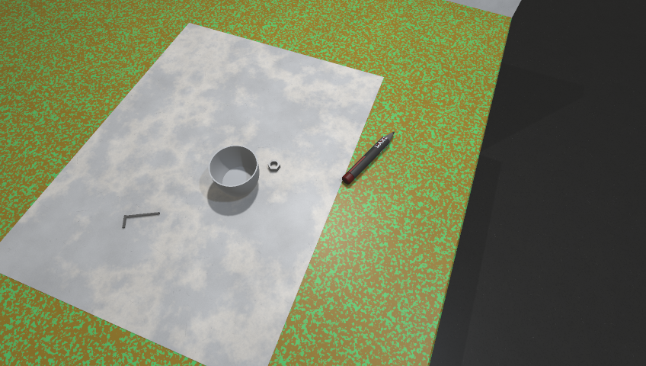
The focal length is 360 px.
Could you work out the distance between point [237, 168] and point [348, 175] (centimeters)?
~13.2 cm

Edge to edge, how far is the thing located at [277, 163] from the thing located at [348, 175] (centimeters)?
~7.5 cm

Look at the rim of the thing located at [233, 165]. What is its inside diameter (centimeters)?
~5.0 cm

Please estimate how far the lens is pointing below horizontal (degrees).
~61 deg

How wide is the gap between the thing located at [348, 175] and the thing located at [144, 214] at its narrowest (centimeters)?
~21.0 cm

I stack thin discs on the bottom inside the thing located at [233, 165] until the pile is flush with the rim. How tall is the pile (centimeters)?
~3.5 cm

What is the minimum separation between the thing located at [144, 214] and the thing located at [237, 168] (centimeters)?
~7.1 cm

